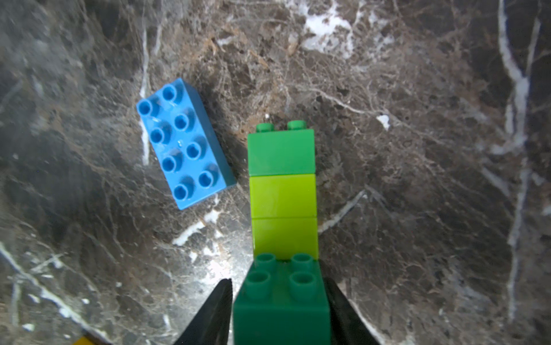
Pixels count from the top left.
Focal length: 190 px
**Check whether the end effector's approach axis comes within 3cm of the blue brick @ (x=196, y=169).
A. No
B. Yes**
A

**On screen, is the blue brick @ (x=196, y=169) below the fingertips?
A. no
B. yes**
A

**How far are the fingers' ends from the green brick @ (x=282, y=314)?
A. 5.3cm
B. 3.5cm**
B

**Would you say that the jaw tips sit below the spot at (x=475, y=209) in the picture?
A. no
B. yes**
B

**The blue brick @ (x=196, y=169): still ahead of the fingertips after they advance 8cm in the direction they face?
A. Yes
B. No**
B

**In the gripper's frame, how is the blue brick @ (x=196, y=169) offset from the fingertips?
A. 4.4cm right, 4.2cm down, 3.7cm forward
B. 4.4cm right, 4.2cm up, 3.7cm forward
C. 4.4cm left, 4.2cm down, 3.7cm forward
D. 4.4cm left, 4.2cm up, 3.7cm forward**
D

